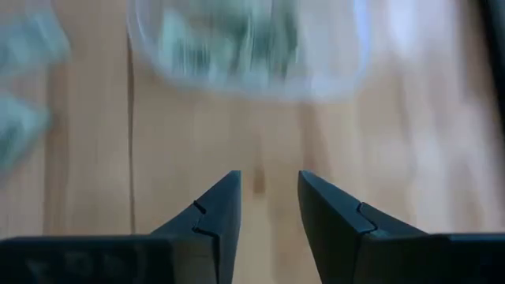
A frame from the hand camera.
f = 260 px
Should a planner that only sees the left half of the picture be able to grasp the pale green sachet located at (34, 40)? yes
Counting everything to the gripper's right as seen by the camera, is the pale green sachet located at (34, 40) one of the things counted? no
